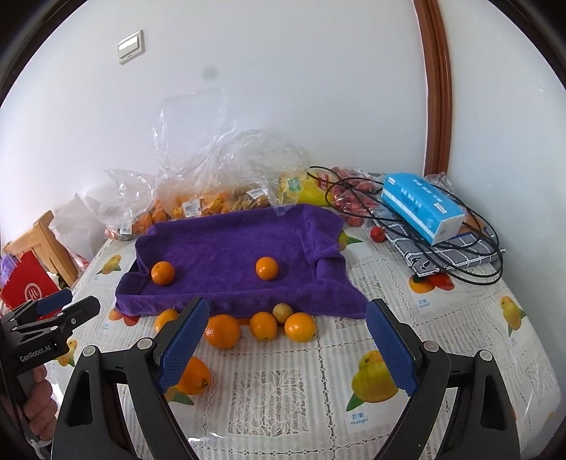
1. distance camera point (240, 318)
26.3 cm
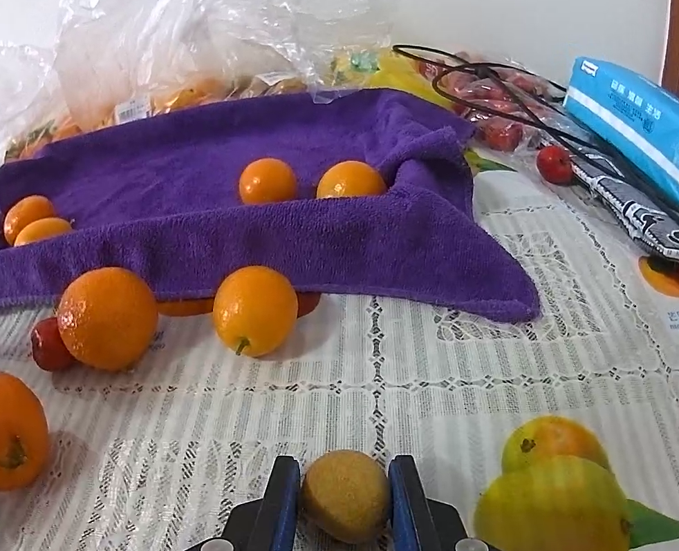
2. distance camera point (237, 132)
34.1 cm
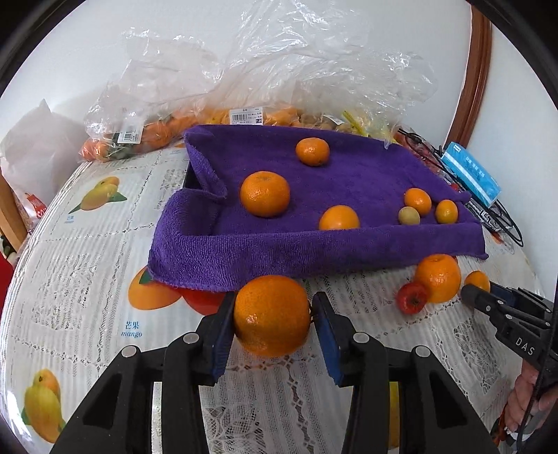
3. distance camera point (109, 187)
19.9 cm
